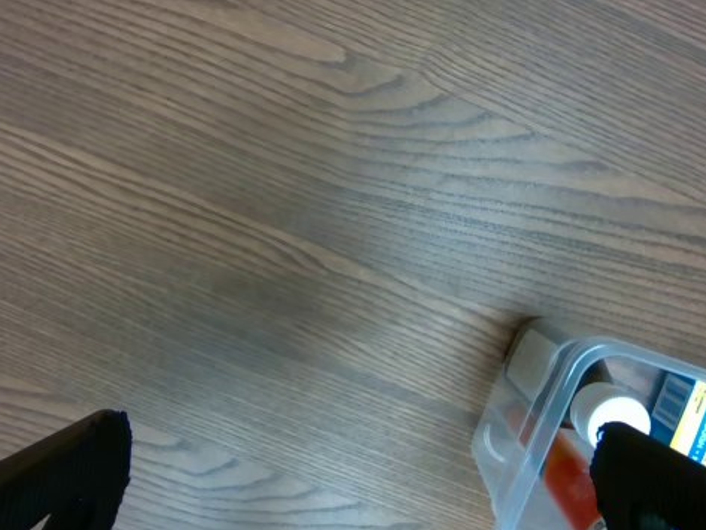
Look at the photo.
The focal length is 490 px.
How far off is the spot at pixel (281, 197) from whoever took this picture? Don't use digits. three hundred sixteen millimetres
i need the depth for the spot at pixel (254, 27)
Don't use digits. three hundred three millimetres
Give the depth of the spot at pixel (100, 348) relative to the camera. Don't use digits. three hundred twenty-six millimetres
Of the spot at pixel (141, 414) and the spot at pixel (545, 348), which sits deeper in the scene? the spot at pixel (141, 414)
